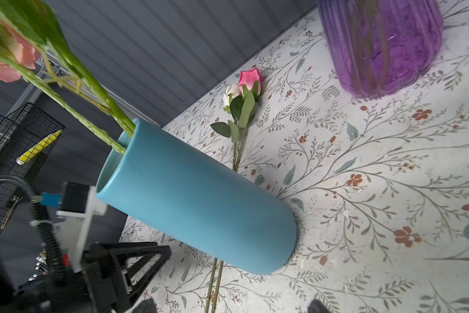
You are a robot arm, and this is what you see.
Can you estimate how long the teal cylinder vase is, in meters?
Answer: 0.219
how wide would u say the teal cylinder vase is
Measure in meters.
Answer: 0.079
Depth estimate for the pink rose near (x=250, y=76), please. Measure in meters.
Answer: 0.451
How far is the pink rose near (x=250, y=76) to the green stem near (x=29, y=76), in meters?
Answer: 0.361
